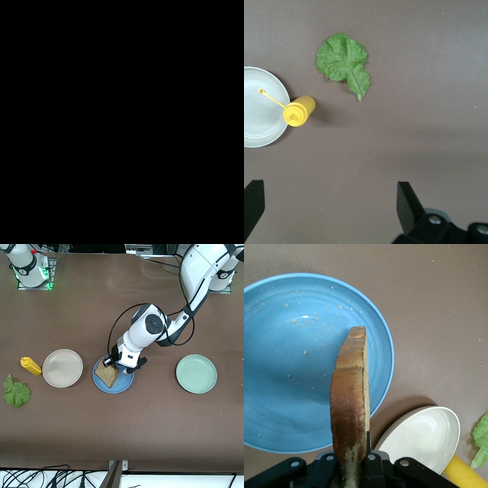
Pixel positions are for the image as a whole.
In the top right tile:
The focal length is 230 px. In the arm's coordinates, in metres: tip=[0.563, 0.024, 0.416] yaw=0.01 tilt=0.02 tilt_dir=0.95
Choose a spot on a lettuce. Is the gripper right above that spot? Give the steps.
Lettuce: pixel (343, 62)
Spot straight below the gripper: (340, 110)
Gap right in the image ≈ 0.011 m
Gap up in the image ≈ 0.121 m
Image right, in the arm's axes = (cos(yaw), sin(yaw)) = (cos(0.01), sin(0.01)) = (1.000, 0.010)
Image up, in the arm's axes = (-sin(yaw), cos(yaw)) = (-0.010, 1.000)
Move = gap right · image right + gap up · image up = 0.011 · (1.000, 0.010) + 0.121 · (-0.010, 1.000) = (0.010, 0.121) m
Target = tip + move = (0.563, 0.024) + (0.010, 0.121) = (0.573, 0.145) m
Distance to move = √(0.010² + 0.121²) = 0.121 m
Lined up (within 0.02 m)? 0.121 ≥ 0.02, so no
